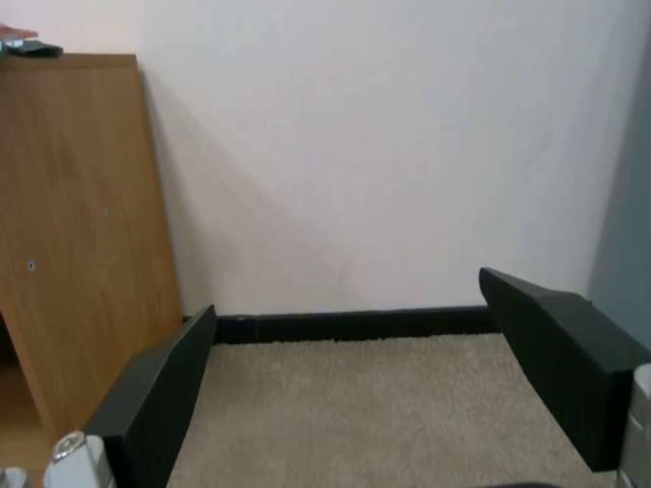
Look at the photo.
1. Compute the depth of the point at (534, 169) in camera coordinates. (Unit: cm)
That's 59.8 centimeters.
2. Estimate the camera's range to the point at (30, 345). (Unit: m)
The point at (30, 345) sits about 0.350 meters away.
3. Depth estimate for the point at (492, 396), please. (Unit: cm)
It's 60.7 centimeters away.
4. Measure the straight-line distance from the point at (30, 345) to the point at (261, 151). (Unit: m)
Around 0.379 meters.
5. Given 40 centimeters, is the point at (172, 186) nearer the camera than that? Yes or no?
no
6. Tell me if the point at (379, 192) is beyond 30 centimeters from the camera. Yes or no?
yes
